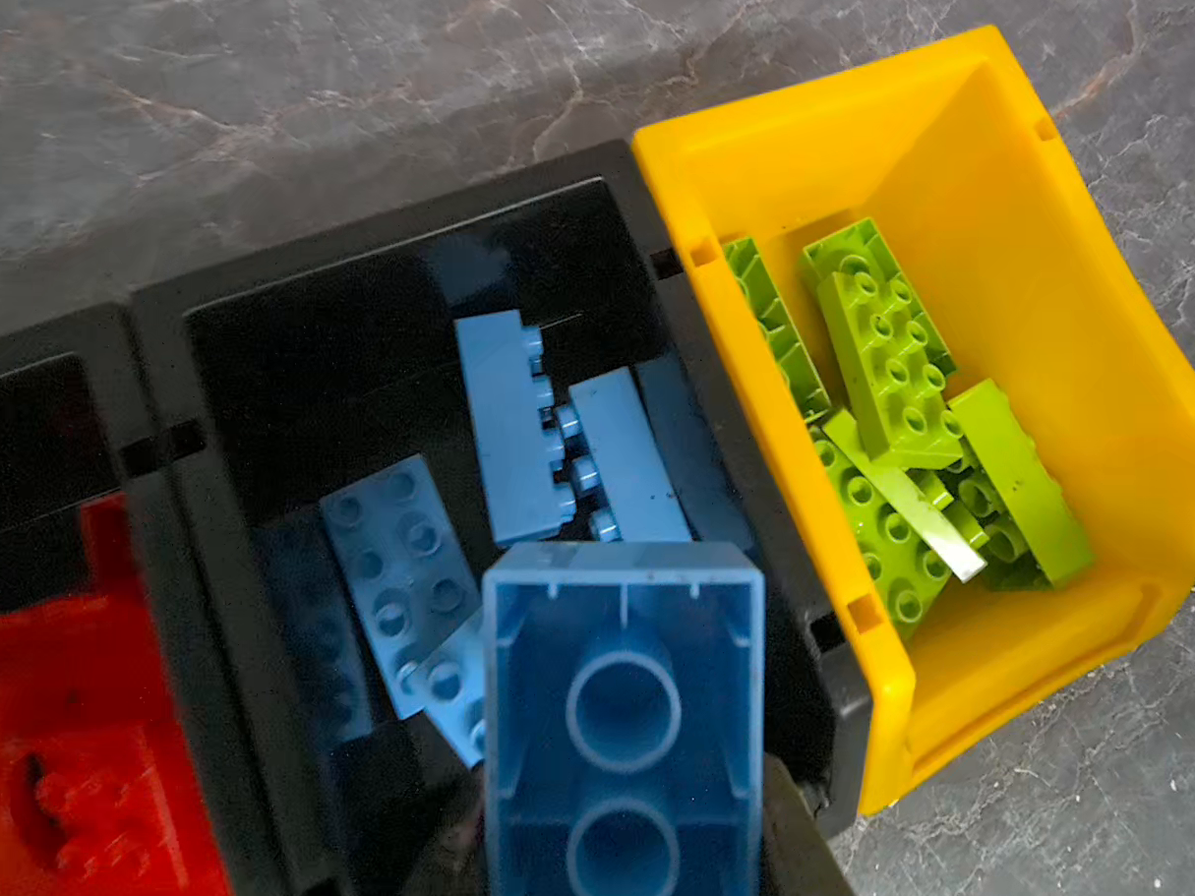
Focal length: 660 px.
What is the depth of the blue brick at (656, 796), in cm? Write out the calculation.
Actual size ~ 3.0 cm
Edges: (487, 796), (759, 796)
Size in pixels = 759 - 487 = 272 px
Depth = focal length * actual size / size in pixels = 660 * 3.0 / 272 = 7.3 cm
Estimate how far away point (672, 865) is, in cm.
7.0
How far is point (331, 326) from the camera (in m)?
0.172
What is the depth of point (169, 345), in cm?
14.0
